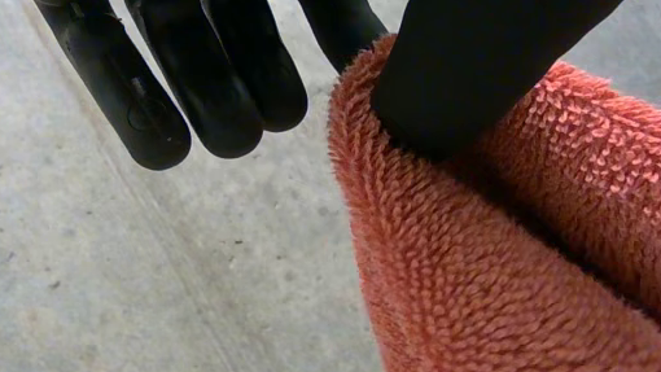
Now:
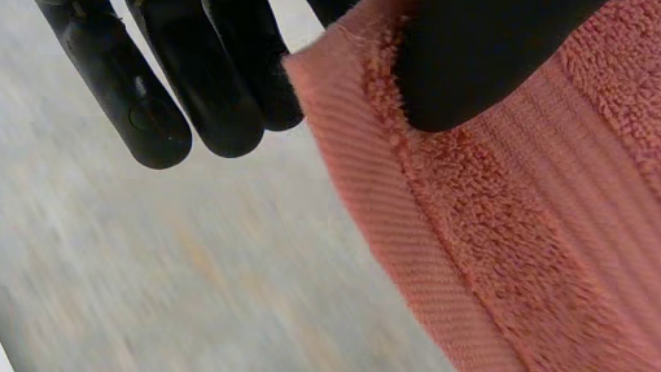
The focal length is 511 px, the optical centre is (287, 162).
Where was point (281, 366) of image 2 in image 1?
out of view
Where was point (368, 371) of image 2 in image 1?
out of view
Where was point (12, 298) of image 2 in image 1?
out of view
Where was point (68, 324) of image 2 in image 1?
out of view
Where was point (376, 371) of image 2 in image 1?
out of view
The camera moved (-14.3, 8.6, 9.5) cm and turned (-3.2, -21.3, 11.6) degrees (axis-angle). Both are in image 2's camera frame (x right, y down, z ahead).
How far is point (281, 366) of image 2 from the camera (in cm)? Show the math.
Match in image 1: out of view, so can't triangulate
Estimated depth ~ 49.6 cm
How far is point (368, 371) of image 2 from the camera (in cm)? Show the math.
Match in image 1: out of view, so can't triangulate
Estimated depth ~ 48.5 cm
